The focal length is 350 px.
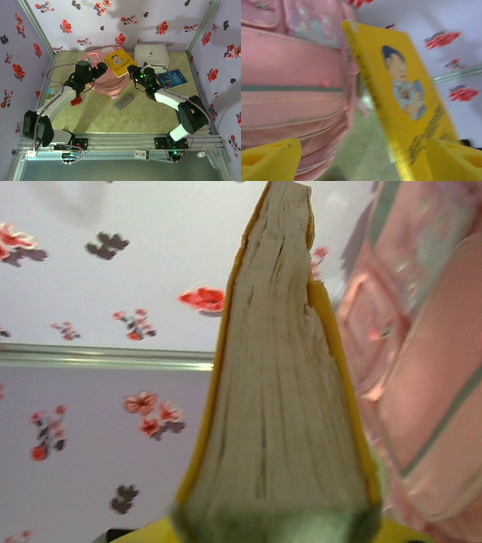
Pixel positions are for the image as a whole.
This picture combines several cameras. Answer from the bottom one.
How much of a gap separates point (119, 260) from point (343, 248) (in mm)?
345

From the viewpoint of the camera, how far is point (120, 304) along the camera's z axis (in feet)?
2.153

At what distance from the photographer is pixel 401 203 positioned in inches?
13.99

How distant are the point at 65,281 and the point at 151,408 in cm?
31.2

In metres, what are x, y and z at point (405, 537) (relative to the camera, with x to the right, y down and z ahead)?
(0.030, 0.032, 0.062)

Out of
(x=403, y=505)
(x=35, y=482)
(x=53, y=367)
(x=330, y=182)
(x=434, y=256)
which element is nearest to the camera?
(x=434, y=256)

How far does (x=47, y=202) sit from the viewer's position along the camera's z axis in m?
0.464

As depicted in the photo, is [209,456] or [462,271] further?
[462,271]

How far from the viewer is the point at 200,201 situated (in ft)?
1.510

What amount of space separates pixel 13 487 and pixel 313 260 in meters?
0.683

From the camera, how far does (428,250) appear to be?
302 millimetres

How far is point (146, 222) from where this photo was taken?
1.613ft

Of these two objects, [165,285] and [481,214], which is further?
[165,285]

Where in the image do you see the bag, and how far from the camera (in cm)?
(458,376), 25.1 cm

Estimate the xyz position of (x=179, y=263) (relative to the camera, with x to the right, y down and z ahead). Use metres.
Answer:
(-0.096, -0.156, 0.563)

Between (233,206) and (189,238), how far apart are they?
0.281 feet

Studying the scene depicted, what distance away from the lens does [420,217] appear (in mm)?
316

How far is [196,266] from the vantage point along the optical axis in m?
0.569
